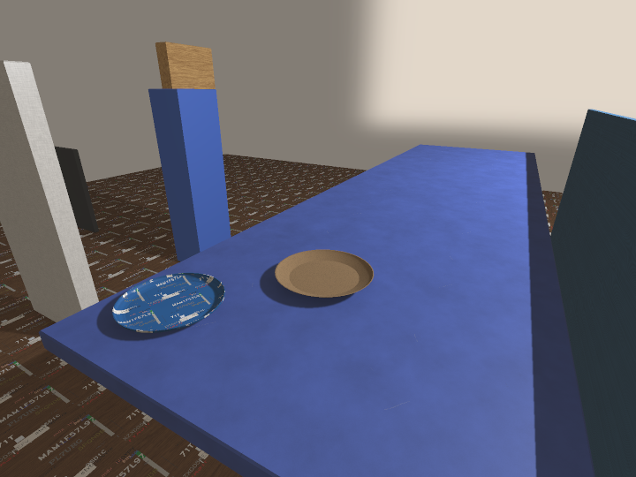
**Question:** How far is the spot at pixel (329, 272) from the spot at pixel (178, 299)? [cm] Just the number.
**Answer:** 23.6

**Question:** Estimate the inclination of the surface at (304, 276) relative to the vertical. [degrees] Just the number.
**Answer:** 90

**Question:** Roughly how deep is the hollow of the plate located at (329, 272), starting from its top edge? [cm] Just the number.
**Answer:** 1.1

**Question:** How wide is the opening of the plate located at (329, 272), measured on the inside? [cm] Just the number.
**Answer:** 15.7

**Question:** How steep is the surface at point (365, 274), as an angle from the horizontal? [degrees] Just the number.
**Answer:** 26

